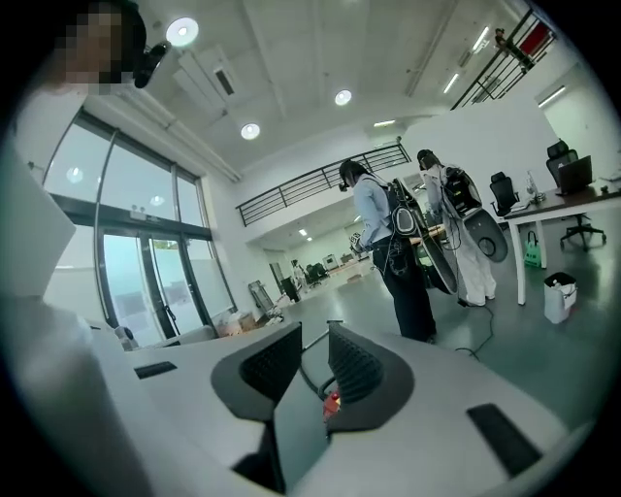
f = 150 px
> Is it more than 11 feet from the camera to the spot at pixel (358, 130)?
yes
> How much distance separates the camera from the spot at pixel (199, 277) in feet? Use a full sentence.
The spot at pixel (199, 277) sits 8.4 feet from the camera.
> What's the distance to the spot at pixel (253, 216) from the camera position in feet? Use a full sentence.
The range from the camera to the spot at pixel (253, 216) is 14.4 feet.
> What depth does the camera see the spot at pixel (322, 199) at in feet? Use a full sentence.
Relative to the camera, the spot at pixel (322, 199) sits at a depth of 13.8 feet.
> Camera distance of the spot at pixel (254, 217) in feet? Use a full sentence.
Relative to the camera, the spot at pixel (254, 217) sits at a depth of 14.4 feet.
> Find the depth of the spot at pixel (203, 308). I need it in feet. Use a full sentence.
The camera's distance to the spot at pixel (203, 308) comes out to 7.5 feet.
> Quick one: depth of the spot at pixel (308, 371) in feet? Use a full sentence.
From the viewpoint of this photo, the spot at pixel (308, 371) is 4.1 feet away.
